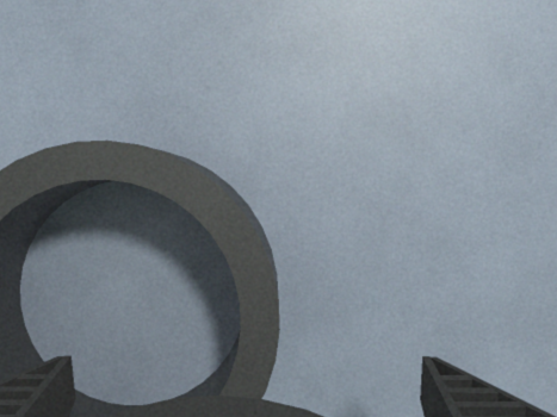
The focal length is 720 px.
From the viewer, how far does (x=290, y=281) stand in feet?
0.793

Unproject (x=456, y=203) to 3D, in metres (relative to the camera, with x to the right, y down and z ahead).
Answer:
(0.059, -0.002, 0.241)

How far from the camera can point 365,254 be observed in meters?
0.242

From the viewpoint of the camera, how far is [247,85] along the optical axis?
0.239 m

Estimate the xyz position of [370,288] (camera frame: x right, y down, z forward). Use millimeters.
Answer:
(31, 27, 242)

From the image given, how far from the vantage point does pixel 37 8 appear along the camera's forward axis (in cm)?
23.7

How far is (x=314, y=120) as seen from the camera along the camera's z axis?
0.239 m

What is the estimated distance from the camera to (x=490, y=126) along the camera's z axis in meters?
0.240

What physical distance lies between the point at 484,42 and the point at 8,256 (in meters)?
0.169

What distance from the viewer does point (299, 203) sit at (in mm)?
241

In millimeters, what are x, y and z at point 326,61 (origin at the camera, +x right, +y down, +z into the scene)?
(16, -49, 239)

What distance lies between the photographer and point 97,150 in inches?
7.53

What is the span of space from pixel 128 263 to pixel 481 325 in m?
0.120

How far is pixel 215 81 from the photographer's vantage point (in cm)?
23.9
